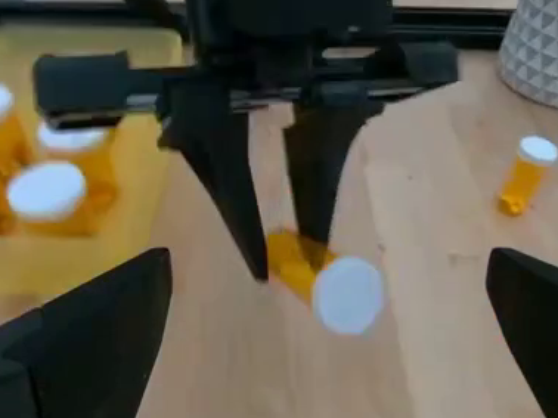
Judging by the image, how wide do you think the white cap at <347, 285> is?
0.026 m

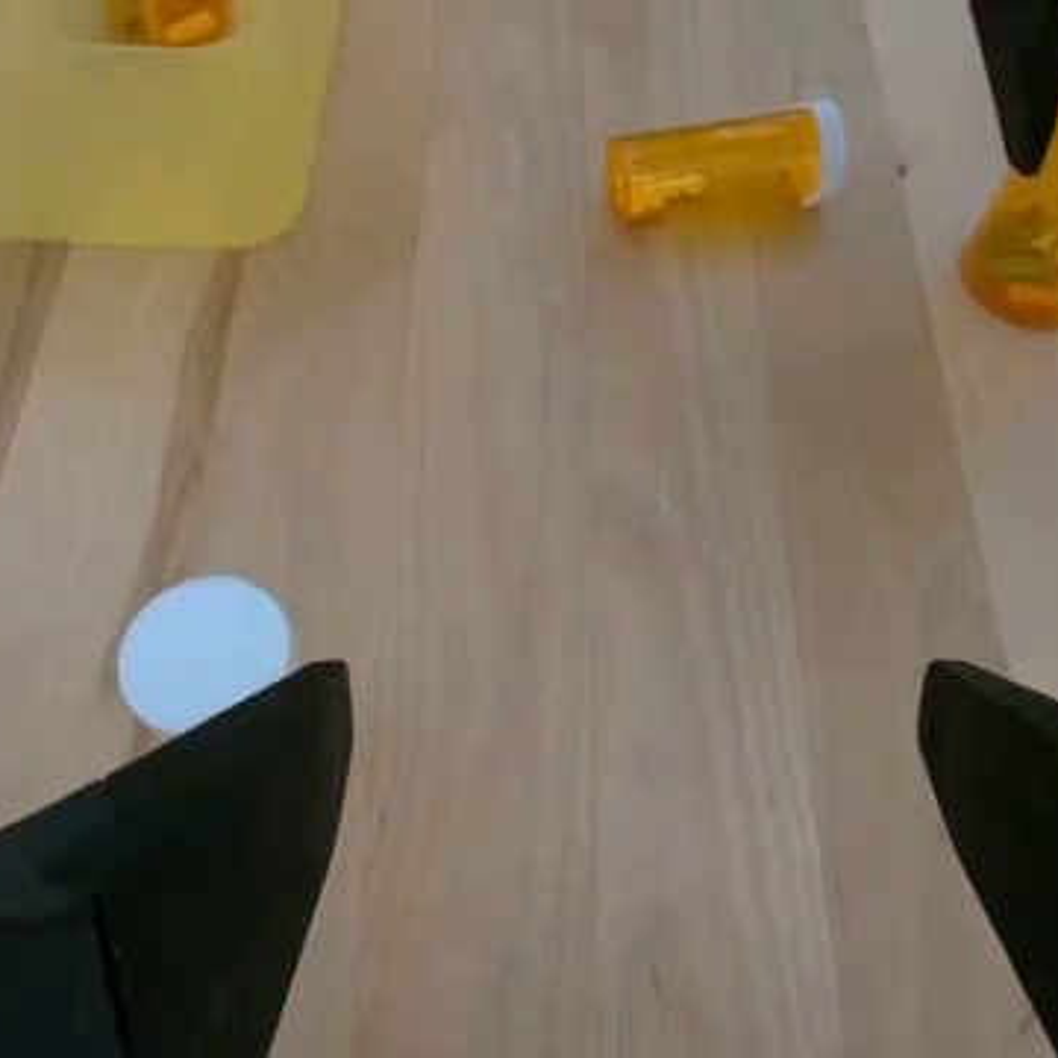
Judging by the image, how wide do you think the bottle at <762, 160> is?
0.022 m

